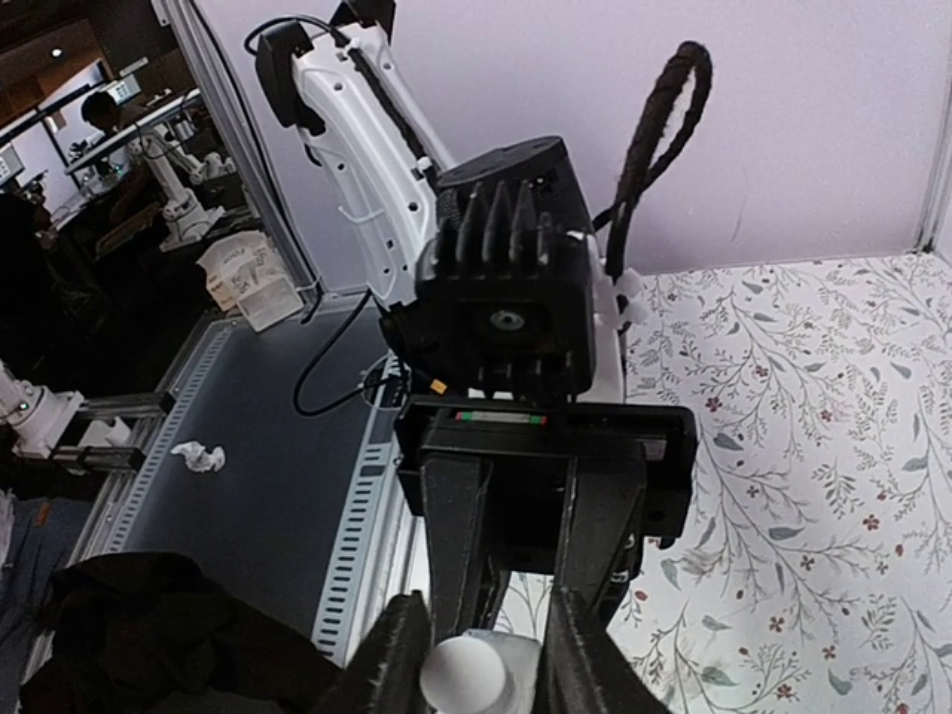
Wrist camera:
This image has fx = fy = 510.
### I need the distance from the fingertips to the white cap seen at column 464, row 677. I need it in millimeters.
About 17 millimetres.

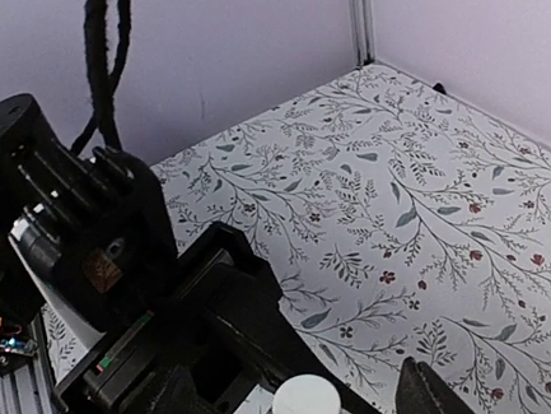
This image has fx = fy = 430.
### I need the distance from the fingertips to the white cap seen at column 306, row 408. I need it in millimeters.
About 8 millimetres.

